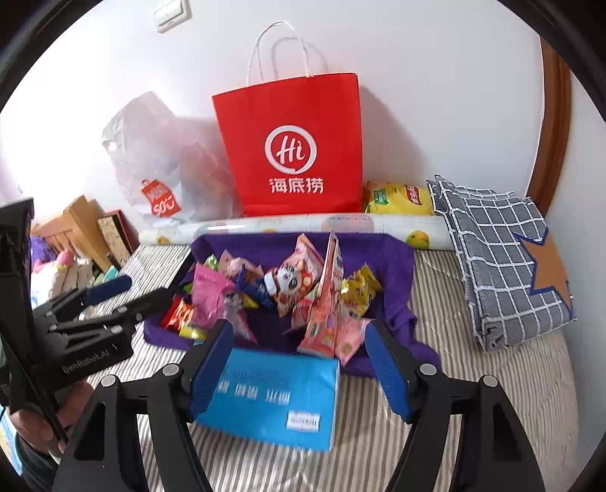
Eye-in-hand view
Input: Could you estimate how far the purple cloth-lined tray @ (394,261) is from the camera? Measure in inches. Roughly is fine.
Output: about 12 inches
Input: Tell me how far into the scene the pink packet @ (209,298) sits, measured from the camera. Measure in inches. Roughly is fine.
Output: about 10 inches
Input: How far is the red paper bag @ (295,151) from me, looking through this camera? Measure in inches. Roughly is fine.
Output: about 13 inches
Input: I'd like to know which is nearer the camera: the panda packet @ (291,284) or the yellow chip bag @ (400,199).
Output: the panda packet
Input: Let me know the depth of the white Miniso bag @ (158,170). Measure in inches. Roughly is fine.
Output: about 14 inches
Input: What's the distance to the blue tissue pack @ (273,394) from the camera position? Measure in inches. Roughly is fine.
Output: about 7 inches
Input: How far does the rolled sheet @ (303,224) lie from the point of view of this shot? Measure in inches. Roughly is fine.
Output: about 15 inches
